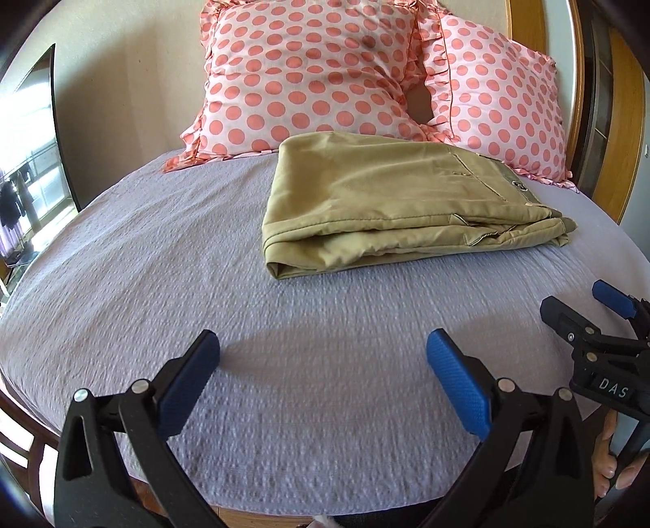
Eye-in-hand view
What distance separates point [443, 98] from the camera?
39.9 cm
What distance separates point [521, 234] from the camera?
15.2 cm
What distance separates point [144, 360] from the camera?
9.9 cm
What distance separates point [184, 230] from the camera?
18.8 cm
What distance separates point [269, 407] from the camera?
9.0 cm
What distance separates point [510, 331] from the camera?
11.3 cm
